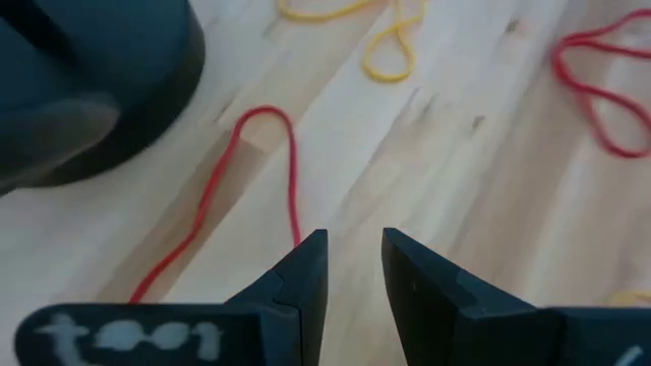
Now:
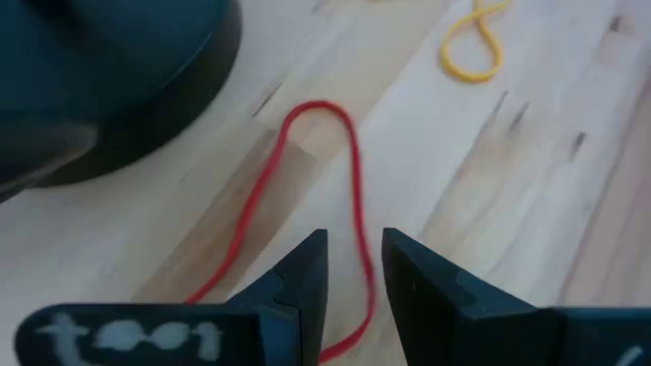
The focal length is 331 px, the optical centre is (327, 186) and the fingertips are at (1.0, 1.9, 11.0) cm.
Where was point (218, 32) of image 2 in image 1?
[186, 52]
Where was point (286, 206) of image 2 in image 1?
[236, 192]
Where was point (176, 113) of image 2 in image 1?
[154, 121]
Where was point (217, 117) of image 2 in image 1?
[185, 124]
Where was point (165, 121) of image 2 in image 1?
[143, 128]
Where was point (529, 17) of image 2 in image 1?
[440, 26]
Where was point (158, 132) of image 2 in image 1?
[138, 137]
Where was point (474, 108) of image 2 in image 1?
[390, 103]
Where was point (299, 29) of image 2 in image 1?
[252, 50]
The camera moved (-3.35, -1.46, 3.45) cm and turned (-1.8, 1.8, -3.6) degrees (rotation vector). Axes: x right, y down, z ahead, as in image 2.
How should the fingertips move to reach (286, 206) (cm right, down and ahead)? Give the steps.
Same point in image 1: (236, 192)
Lens distortion: small
With the camera's turn undone = (236, 192) rotated by (1.8, -1.8, 3.6) degrees = (225, 176)
Parallax in x = 225 − 286 = -61 px
Pixels from centre = 225 − 327 = -102 px
Depth = (focal length × move right − pixels from centre × move ahead) ÷ parallax = (331 × (-3.35) − (-102) × 3.45) ÷ (-61) = (-1108.85 − (-351.9)) ÷ (-61) = -756.95 ÷ (-61) = 12.4 cm
Right of the camera = (x − centre x) × depth ÷ focal length = (286 − 327) × 12.4 ÷ 331 = -1.5 cm
Down from the camera = (y − centre y) × depth ÷ focal length = (206 − 186) × 12.4 ÷ 331 = 0.7 cm
Offset = (right, down, depth) − fingertips = (-1.5, 0.7, 12.4) − (1.0, 1.9, 11.0) = (-2.5, -1.2, 1.4) cm
If I closed now, would that point be between the fingertips? no
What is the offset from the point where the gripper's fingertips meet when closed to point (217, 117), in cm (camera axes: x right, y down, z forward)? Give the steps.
Same point in image 1: (185, 124)
Lens distortion: small
With the camera's turn undone = (185, 124) rotated by (1.8, -1.8, 3.6) degrees = (176, 103)
Parallax in x = 176 − 217 = -41 px
Pixels from centre = 176 − 327 = -151 px
Depth = (focal length × move right − pixels from centre × move ahead) ÷ parallax = (331 × (-3.35) − (-151) × 3.45) ÷ (-41) = (-1108.85 − (-520.95)) ÷ (-41) = -587.9 ÷ (-41) = 14.3 cm
Right of the camera = (x − centre x) × depth ÷ focal length = (217 − 327) × 14.3 ÷ 331 = -4.8 cm
Down from the camera = (y − centre y) × depth ÷ focal length = (117 − 186) × 14.3 ÷ 331 = -3.0 cm
Offset = (right, down, depth) − fingertips = (-4.8, -3.0, 14.3) − (1.0, 1.9, 11.0) = (-5.8, -4.9, 3.3) cm
If I closed now, would that point be between the fingertips? no
